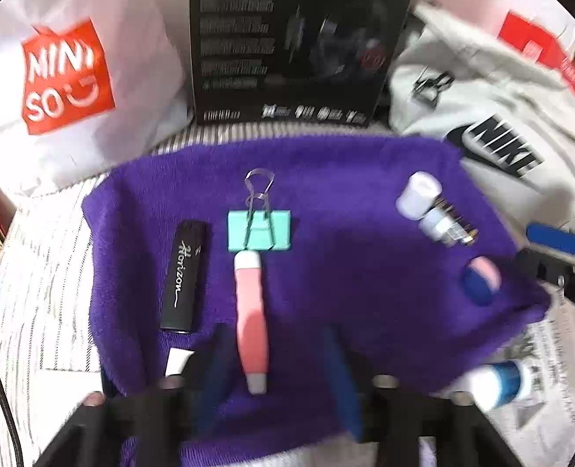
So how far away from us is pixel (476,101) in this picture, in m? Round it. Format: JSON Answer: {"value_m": 0.23}
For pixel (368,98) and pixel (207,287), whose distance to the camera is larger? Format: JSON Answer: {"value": "pixel (368,98)"}
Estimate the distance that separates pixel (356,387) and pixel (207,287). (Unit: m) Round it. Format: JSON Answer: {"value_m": 0.12}
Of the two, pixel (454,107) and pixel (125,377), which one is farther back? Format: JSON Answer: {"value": "pixel (454,107)"}
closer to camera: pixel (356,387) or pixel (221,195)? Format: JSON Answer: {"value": "pixel (356,387)"}
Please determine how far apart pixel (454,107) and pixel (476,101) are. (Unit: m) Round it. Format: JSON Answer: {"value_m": 0.03}
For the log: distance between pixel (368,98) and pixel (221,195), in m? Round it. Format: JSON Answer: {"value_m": 0.21}
